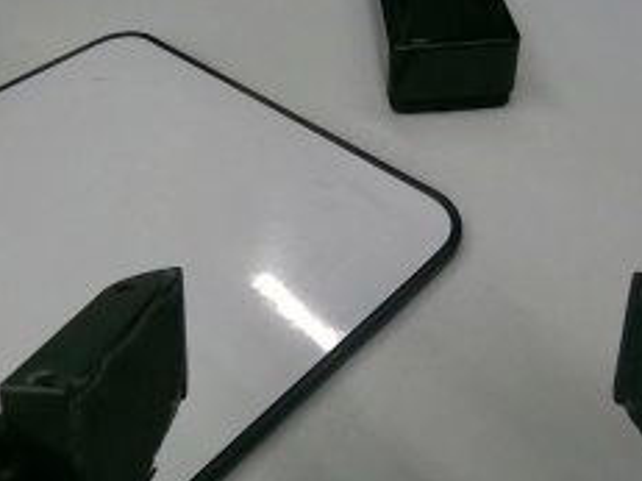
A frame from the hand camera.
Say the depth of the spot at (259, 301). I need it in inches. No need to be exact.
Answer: 7
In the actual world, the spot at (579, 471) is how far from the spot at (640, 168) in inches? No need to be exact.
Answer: 5
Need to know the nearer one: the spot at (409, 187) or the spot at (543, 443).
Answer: spot at (543, 443)
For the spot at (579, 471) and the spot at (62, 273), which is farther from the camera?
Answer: spot at (62, 273)
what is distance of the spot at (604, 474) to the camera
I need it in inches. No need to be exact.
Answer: 6
